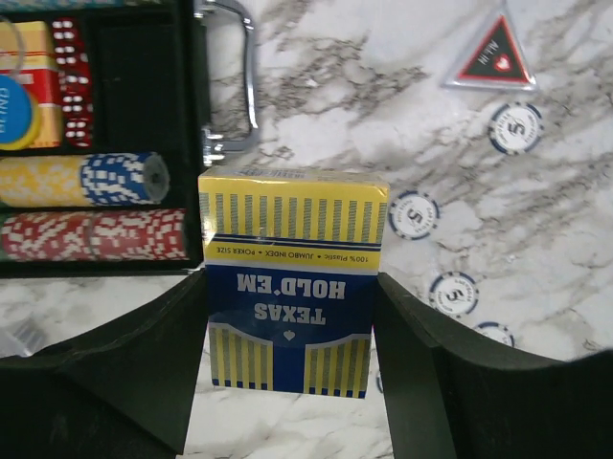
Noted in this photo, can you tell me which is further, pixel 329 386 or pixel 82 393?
pixel 329 386

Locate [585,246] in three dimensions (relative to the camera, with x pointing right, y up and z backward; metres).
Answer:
(0.225, -0.010, -0.301)

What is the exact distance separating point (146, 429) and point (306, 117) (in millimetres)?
258

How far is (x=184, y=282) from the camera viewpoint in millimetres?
129

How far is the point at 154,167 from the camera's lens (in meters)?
0.281

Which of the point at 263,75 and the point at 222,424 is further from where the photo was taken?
the point at 222,424

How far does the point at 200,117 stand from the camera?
27.1cm

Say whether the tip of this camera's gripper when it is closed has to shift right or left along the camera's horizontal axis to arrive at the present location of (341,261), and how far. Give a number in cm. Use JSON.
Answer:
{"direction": "right", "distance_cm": 1.8}

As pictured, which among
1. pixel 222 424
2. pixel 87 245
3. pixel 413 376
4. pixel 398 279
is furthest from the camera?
pixel 222 424

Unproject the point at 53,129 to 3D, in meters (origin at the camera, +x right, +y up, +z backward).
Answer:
(-0.197, 0.081, -0.286)

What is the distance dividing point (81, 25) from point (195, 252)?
189 millimetres

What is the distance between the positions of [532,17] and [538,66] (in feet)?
0.117

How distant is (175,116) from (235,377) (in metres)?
0.210

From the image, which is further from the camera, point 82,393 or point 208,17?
point 208,17

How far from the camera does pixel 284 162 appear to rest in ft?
1.006

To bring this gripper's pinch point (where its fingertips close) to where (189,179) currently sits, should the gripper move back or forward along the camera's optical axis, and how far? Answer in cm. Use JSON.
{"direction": "forward", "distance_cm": 12.4}

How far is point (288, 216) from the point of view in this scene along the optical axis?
12.9 cm

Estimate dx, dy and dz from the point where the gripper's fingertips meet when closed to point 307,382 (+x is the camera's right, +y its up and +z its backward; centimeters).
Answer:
(0.6, -4.2, -0.4)

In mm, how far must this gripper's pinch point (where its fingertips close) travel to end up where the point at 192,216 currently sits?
153

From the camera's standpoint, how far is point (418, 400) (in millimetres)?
86

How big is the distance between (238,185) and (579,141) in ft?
0.957

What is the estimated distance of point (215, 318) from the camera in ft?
0.477

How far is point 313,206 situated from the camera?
0.127 metres

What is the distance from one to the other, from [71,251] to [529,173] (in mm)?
360

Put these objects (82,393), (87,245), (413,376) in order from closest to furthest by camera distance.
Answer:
(82,393)
(413,376)
(87,245)

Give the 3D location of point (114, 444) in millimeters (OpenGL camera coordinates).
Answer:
(-38, -42, -73)

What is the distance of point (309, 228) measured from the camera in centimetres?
12.9
